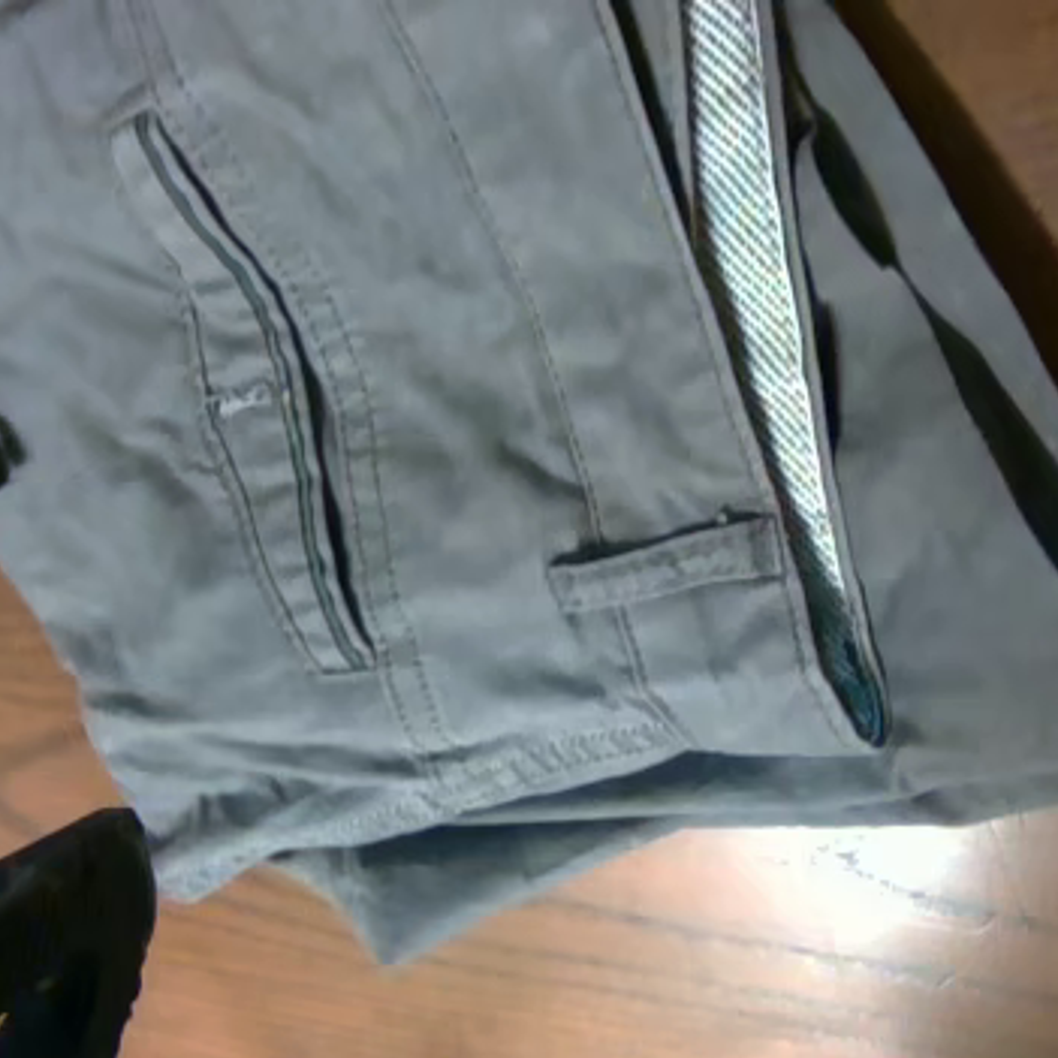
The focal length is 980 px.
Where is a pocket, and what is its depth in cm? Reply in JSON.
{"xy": [269, 423], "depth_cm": 22.7}
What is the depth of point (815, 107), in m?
0.168
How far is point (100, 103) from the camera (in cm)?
21.6
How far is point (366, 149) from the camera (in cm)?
19.7
